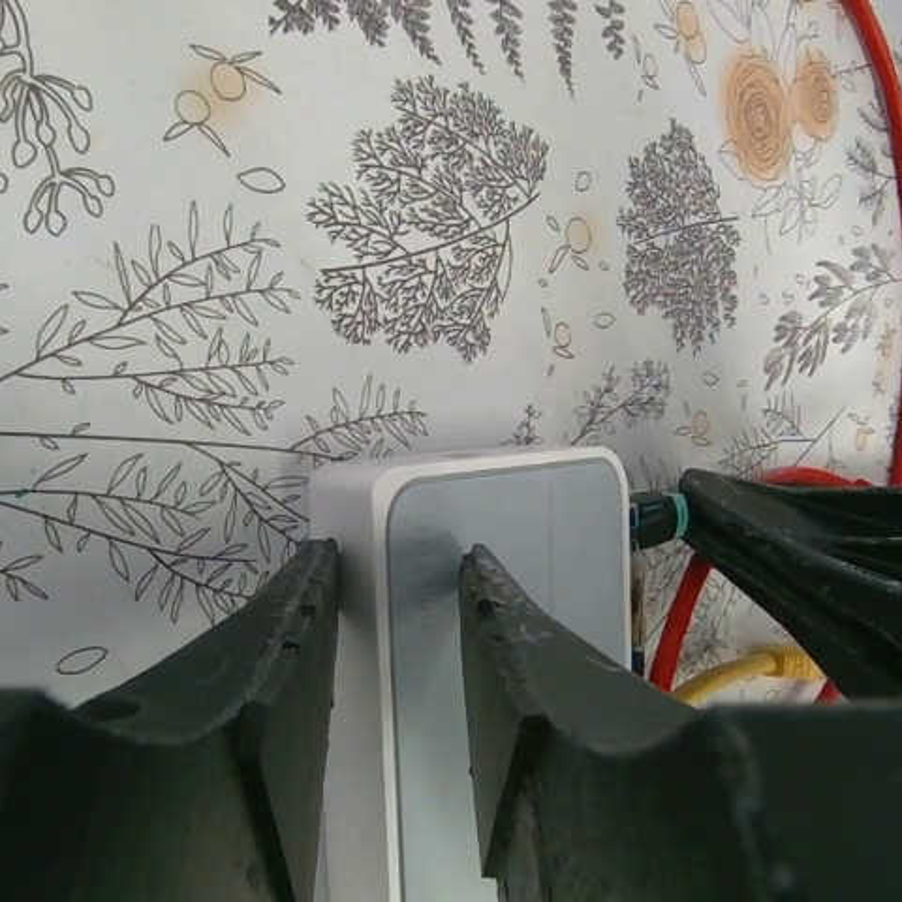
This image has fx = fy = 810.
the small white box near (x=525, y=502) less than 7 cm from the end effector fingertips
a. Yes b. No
a.
